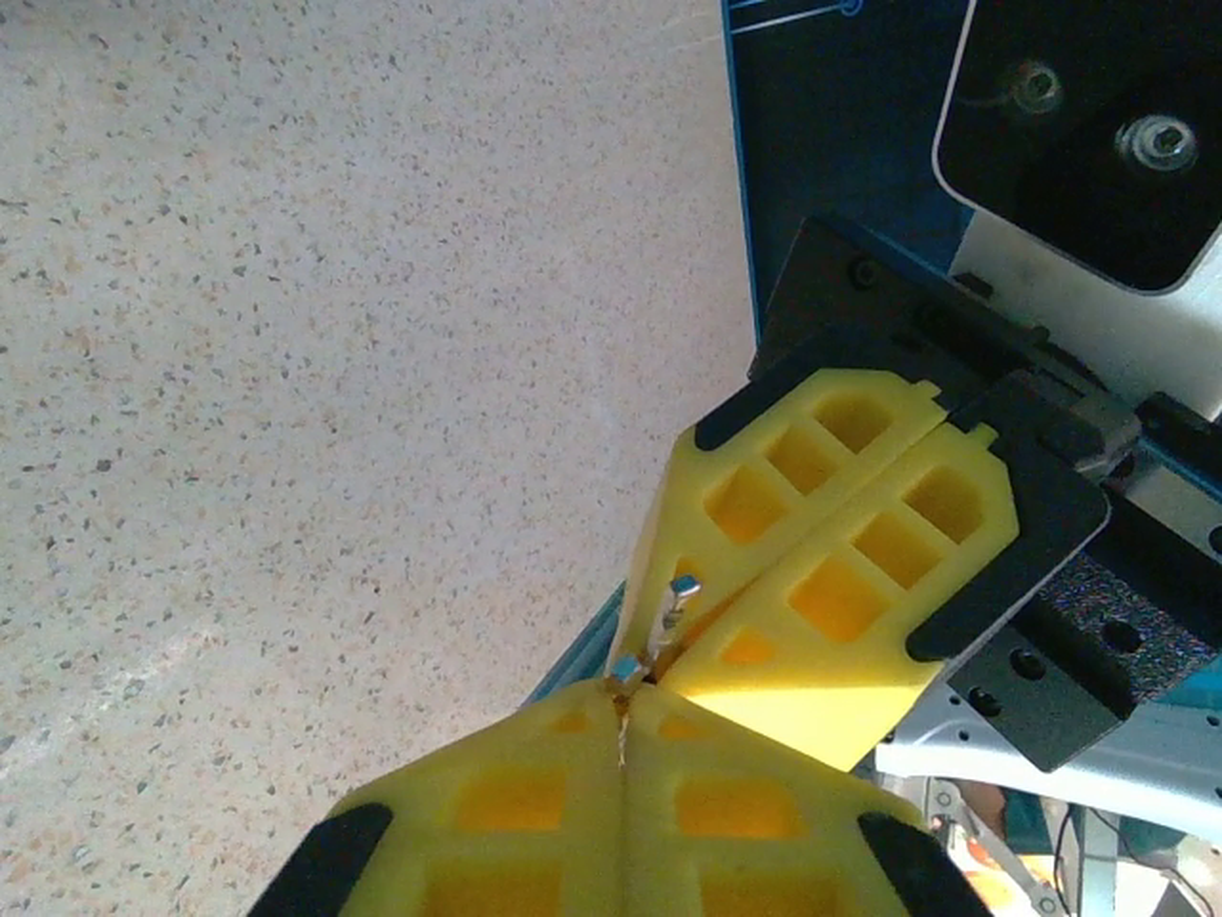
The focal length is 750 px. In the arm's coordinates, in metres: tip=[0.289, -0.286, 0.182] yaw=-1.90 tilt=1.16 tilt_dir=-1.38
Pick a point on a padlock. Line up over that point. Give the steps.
Padlock: at (667, 619)
Going straight down, the gripper lands: left of the image
Offset right in the image ~ 0.009 m
Offset up in the image ~ 0.013 m
Image right, in the arm's axes = (cos(yaw), sin(yaw)) = (cos(-1.90), sin(-1.90)) = (-0.323, -0.946)
Image up, in the arm's axes = (-sin(yaw), cos(yaw)) = (0.946, -0.323)
Move = offset right * image right + offset up * image up = 0.009 * (-0.323, -0.946) + 0.013 * (0.946, -0.323) = (0.009, -0.013) m
Goal = tip + move = (0.289, -0.286) + (0.009, -0.013) = (0.298, -0.299) m
Distance to move = sqrt(0.009**2 + (-0.013)**2) = 0.016 m
Lined up to begin with (within 0.02 m)? 0.016 < 0.02, so yes
